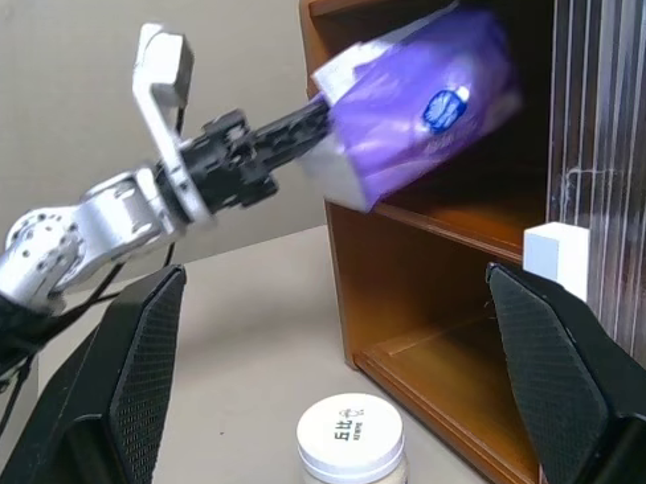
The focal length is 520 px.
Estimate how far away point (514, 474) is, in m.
0.294
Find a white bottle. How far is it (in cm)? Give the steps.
Location: (350, 434)
Opposite edges: (302, 458), (403, 448)
Apparent size = √((403 − 302)² + (458 − 448)²) = 101 px
Real size ≈ 4.9 cm
Distance = focal length × real size ÷ apparent size = 520 × 4.9 ÷ 101 = 25.2 cm
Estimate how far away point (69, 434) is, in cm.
6.6
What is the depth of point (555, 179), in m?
0.221
